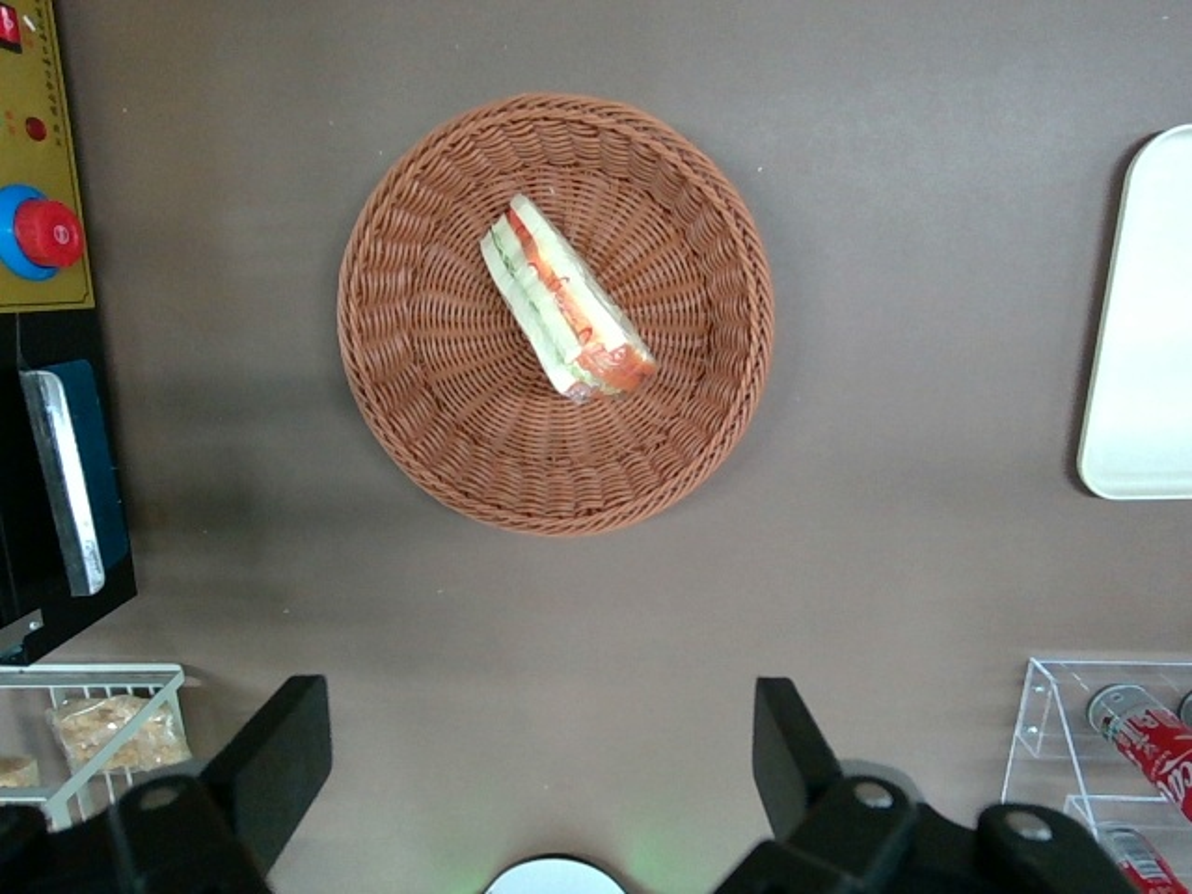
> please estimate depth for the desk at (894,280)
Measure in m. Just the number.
0.519
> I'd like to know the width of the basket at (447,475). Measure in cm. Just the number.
29.2
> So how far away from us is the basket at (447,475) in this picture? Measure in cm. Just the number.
52.9
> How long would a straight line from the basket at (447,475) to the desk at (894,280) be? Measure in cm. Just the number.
35.3
